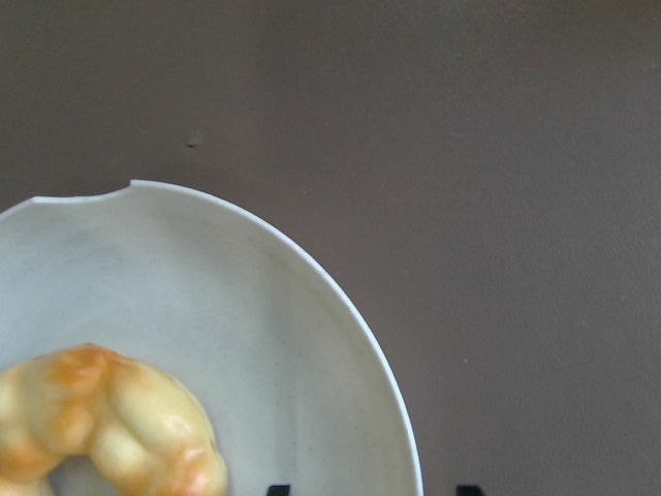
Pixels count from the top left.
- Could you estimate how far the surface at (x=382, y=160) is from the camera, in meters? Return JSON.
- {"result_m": 0.168}
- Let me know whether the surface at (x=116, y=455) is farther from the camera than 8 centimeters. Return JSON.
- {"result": true}
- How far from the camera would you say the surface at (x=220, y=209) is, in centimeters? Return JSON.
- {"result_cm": 16.4}
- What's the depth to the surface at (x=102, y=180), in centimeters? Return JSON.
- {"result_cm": 19.0}
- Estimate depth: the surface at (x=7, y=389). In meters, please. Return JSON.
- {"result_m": 0.158}
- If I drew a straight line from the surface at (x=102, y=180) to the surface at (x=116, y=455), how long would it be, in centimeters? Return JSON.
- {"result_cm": 10.3}
